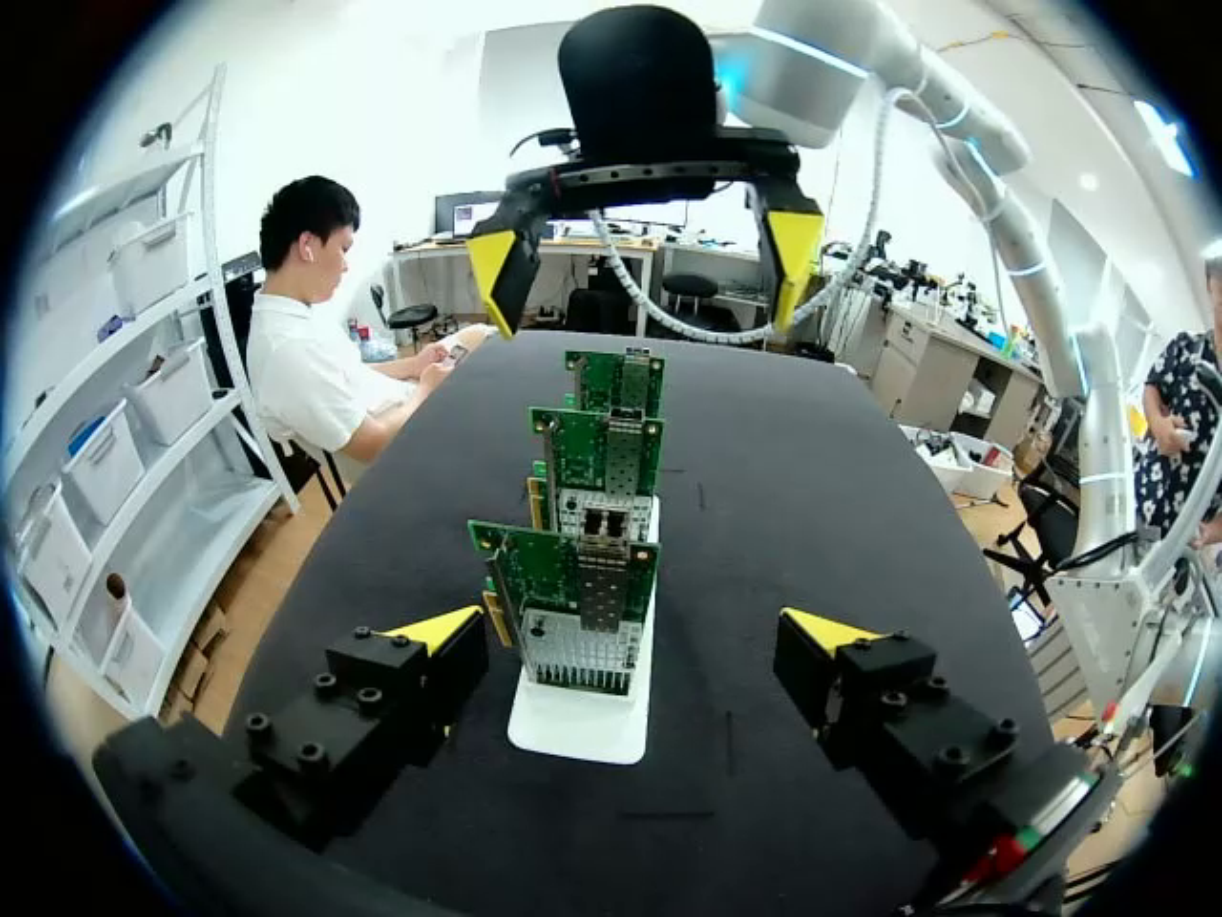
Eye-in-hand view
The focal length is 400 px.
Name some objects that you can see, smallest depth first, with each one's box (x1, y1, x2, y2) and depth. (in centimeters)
green circuit board: [468, 520, 661, 623]; 13.8 cm
green circuit board: [531, 407, 664, 497]; 19.1 cm
green circuit board: [565, 348, 664, 418]; 24.8 cm
white plastic bin: [897, 424, 970, 493]; 147.2 cm
black office chair: [370, 285, 439, 352]; 199.3 cm
black stool: [663, 273, 720, 315]; 217.6 cm
computer monitor: [453, 203, 498, 237]; 223.5 cm
computer monitor: [605, 201, 687, 227]; 233.8 cm

